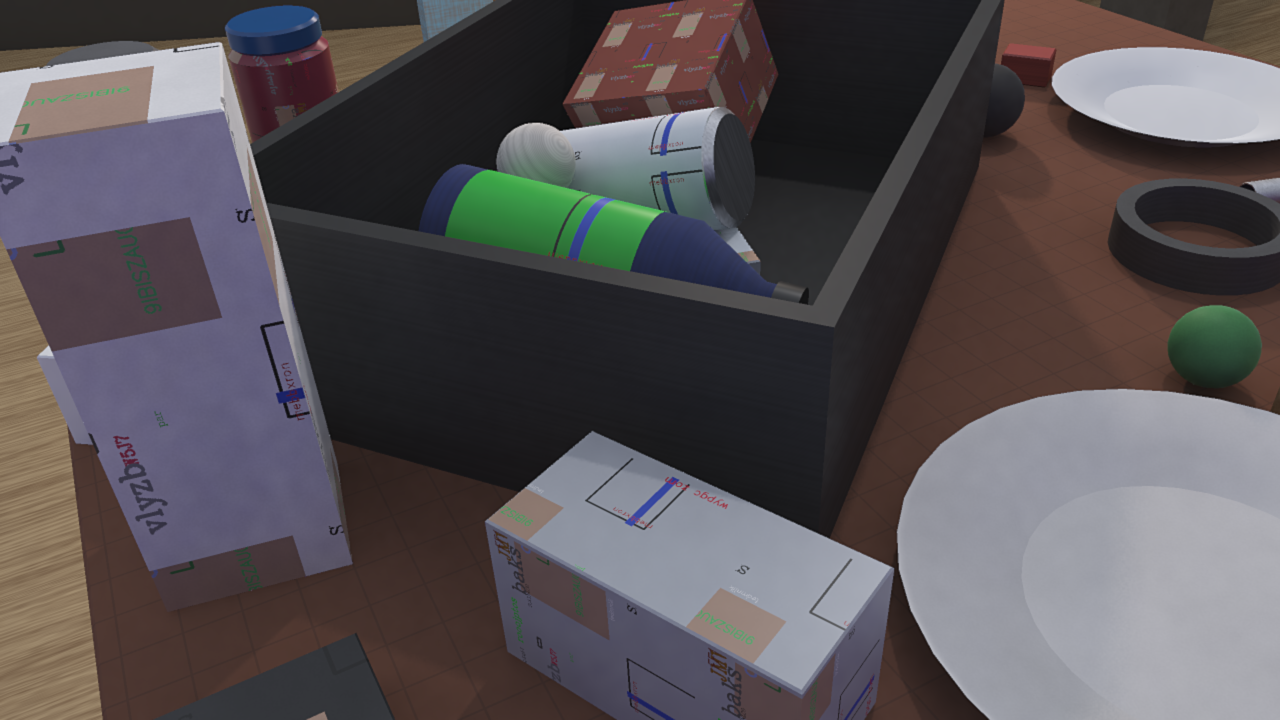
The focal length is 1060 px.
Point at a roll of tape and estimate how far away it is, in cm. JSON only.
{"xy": [1194, 260], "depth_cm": 57.3}
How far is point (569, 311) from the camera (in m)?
0.40
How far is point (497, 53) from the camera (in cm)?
67.1
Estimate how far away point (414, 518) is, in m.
0.46
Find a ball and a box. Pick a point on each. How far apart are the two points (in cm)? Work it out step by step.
Ball: at (1214, 346), depth ≈ 49.0 cm
Box: at (171, 316), depth ≈ 35.6 cm
Difference across the image ≈ 42.4 cm
Depth difference = 49.0 - 35.6 = 13.4 cm
Distance = √(difference across the image² + depth difference²) = √(42.4² + 13.4²) = 44.5 cm
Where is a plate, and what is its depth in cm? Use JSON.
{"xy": [1175, 95], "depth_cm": 79.7}
